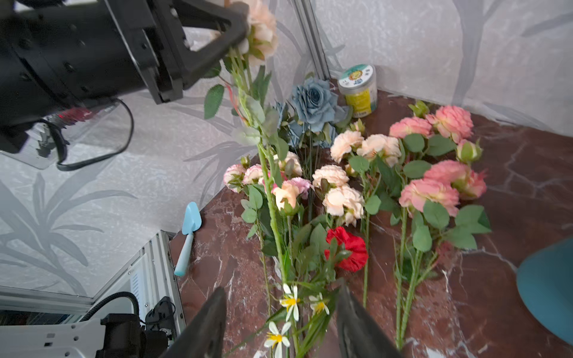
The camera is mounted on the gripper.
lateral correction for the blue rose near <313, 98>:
Right
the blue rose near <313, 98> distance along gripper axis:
15 in
